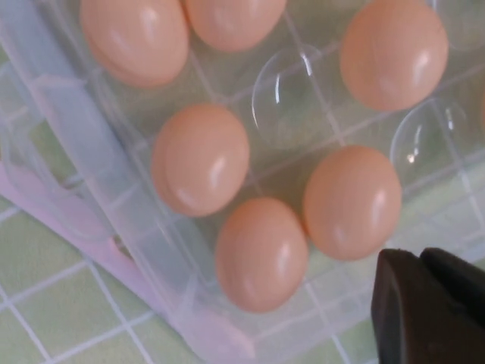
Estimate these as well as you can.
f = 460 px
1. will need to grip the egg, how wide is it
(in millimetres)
40 millimeters
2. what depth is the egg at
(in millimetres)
185 millimeters
